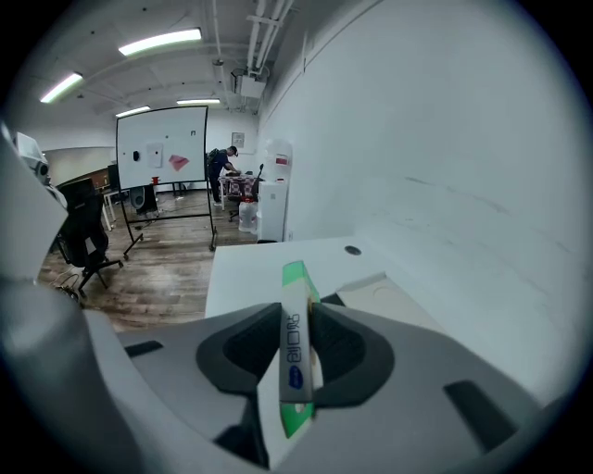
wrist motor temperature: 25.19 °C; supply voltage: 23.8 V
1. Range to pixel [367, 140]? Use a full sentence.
Pixel [367, 140] has a depth from the camera of 50.0 centimetres.
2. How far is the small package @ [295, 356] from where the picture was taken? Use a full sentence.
The z-distance from the camera to the small package @ [295, 356] is 7.4 centimetres.
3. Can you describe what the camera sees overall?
A gripper is in the foreground, in front of a white surface beside a plain white wall. Farther back is a room with a wood-look floor, a whiteboard on a wheeled stand, an office chair and a person leaning over a table. Bright strip lights hang from the ceiling.
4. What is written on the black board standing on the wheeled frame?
The board is white, not black.
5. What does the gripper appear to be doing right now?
It seems to be holding a slim box between its jaws, perhaps to move it.
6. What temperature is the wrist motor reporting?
25.19 °C
